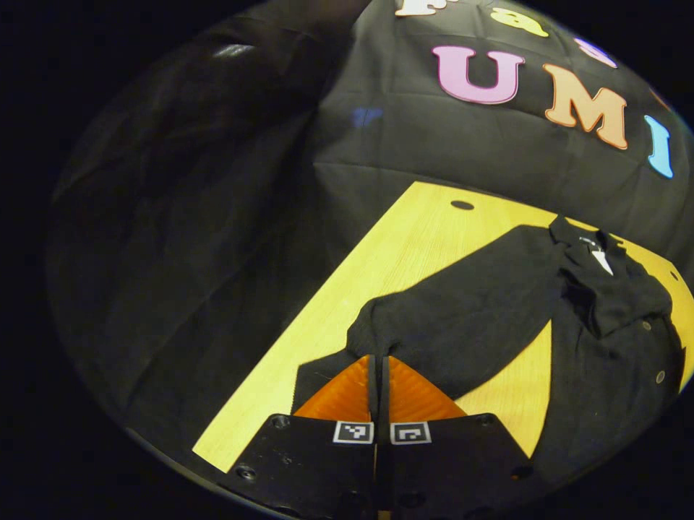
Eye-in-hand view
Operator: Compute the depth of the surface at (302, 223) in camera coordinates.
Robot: 33.5 inches
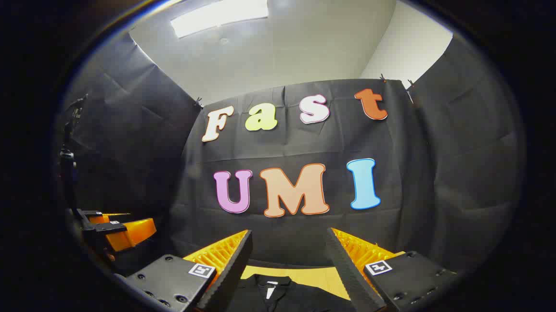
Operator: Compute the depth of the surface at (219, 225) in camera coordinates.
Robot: 34.9 inches
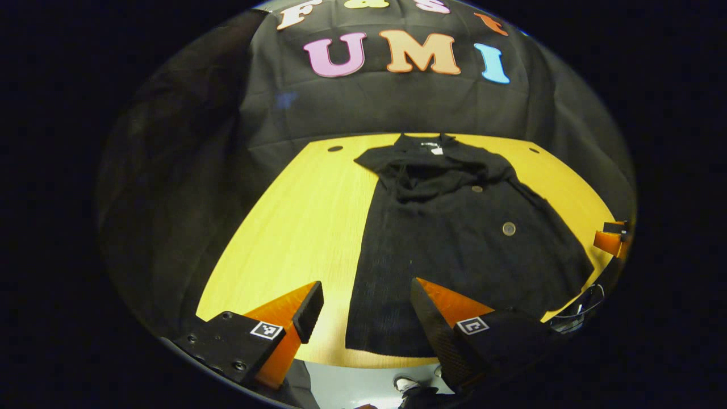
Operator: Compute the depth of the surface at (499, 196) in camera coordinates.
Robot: 10.3 inches
